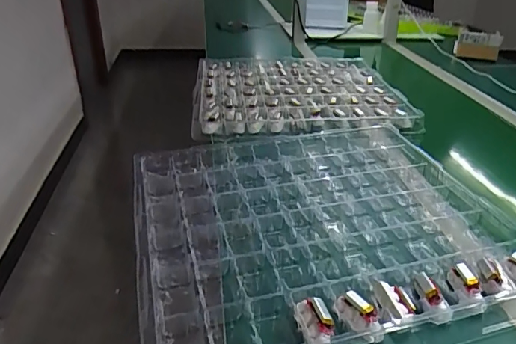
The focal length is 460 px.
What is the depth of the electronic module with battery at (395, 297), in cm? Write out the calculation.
Endpoints: (380, 280), (405, 317)
True size ~ 4.8 cm
Apparent size = sqrt((405 - 380)**2 + (317 - 280)**2) = 45 px
Distance = focal length * true size / apparent size = 460 * 4.8 / 45 = 49.1 cm
